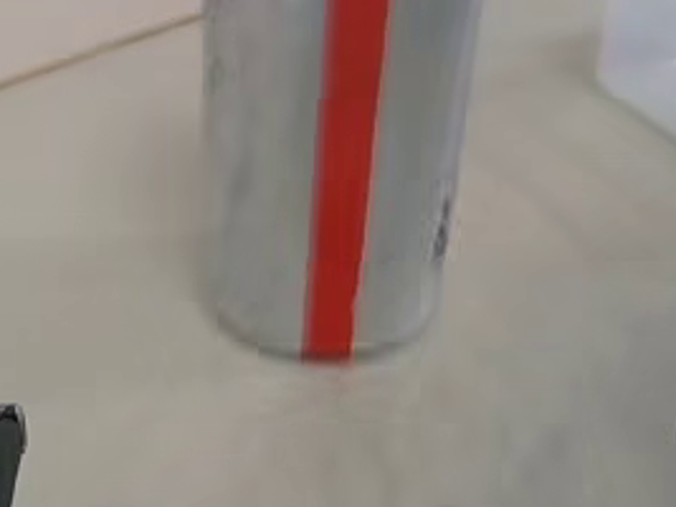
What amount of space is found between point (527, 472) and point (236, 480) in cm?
5.4

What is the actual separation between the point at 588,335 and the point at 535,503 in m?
0.052

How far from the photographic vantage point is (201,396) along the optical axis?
197 millimetres

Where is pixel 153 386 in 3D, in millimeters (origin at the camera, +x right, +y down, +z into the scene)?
(-37, 27, 199)

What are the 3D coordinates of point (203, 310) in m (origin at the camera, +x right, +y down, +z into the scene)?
(-0.030, 0.013, 0.220)

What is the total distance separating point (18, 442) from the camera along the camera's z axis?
0.102 metres

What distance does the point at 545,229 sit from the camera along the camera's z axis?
0.832 ft

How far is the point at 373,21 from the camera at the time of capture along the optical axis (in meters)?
0.171

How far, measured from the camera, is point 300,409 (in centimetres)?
19.6

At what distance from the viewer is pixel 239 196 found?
0.194m

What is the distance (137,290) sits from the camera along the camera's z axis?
0.733ft

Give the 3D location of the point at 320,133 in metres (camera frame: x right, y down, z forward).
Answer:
(-0.003, -0.021, 0.181)

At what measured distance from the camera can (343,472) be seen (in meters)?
0.183

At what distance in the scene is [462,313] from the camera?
22.5 centimetres
